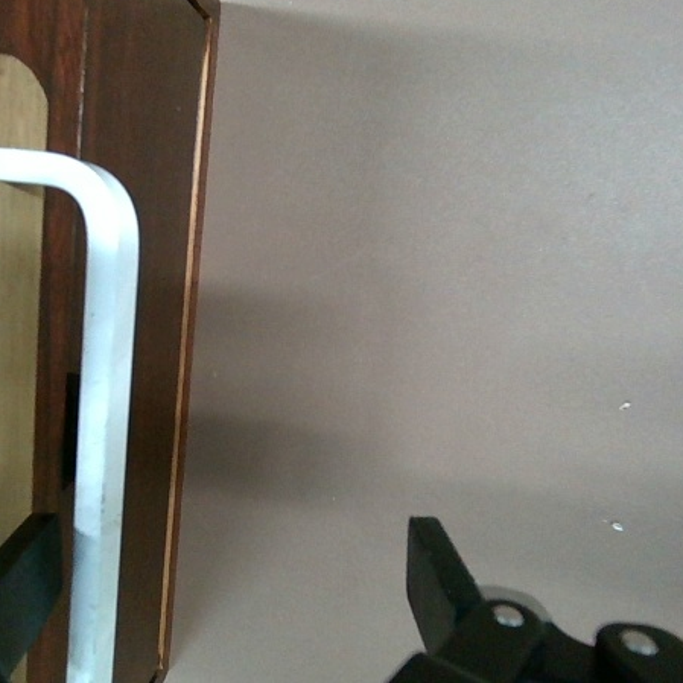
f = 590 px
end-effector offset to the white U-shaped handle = 0.026 meters to the left, 0.091 meters up, 0.028 meters back
